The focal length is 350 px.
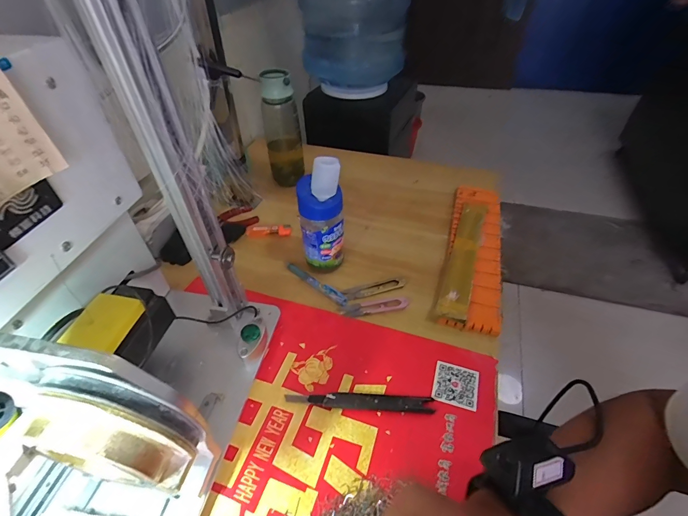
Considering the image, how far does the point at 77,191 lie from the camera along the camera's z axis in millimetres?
307

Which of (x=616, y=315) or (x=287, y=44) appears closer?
(x=287, y=44)

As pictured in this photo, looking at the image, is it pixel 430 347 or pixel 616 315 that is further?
pixel 616 315

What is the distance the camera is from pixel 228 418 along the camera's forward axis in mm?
391

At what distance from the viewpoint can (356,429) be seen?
0.389 m

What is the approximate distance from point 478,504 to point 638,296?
143.6 centimetres

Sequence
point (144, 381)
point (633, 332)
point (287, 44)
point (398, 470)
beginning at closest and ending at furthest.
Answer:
point (144, 381) < point (398, 470) < point (287, 44) < point (633, 332)

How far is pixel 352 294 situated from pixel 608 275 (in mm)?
1302

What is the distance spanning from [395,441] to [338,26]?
2.873 ft

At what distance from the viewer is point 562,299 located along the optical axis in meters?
1.321

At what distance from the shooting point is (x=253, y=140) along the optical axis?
86.9cm

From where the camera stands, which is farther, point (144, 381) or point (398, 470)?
point (398, 470)

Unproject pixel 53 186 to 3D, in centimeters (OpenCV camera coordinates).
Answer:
(-24.0, -5.9, 28.5)

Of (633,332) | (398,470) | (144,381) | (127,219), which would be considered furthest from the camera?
(633,332)

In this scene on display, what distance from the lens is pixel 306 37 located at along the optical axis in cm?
88.0

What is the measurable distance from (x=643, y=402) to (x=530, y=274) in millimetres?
1145

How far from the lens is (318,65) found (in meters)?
0.916

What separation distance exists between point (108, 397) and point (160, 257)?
41.6 cm

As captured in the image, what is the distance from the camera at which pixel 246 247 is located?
23.85 inches

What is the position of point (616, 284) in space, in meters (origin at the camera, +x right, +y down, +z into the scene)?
(1.040, 0.100, 1.319)

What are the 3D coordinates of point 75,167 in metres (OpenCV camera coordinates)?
(-0.233, -0.079, 0.300)

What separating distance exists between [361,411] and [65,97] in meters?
0.416

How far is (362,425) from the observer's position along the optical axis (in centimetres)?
39.2
